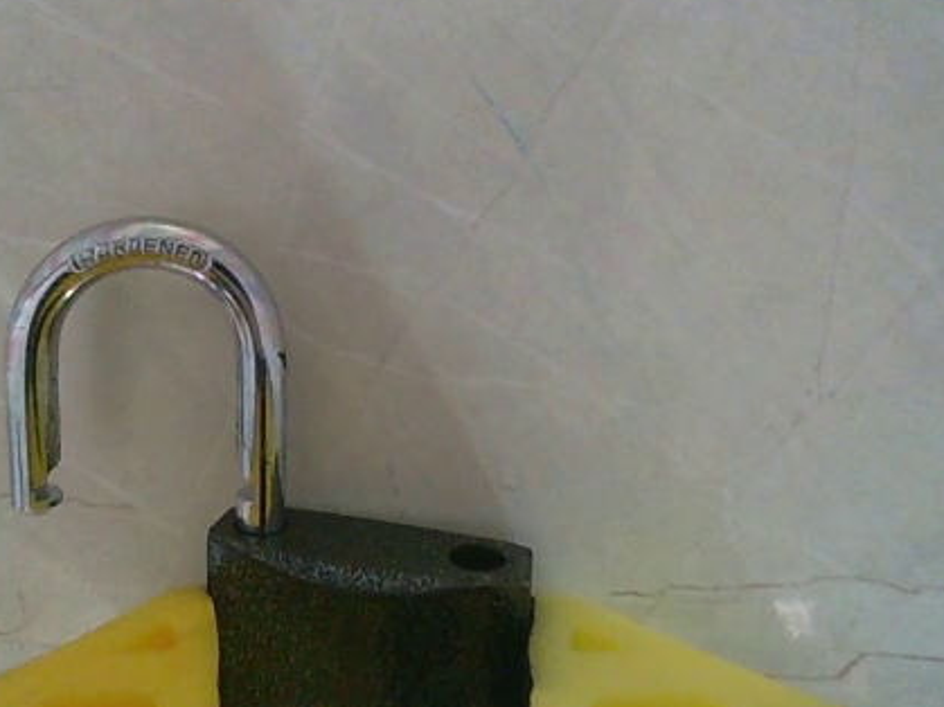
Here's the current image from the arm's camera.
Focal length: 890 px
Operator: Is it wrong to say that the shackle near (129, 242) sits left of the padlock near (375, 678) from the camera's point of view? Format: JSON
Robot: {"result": "no"}
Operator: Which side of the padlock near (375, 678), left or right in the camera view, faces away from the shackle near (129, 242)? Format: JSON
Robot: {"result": "right"}
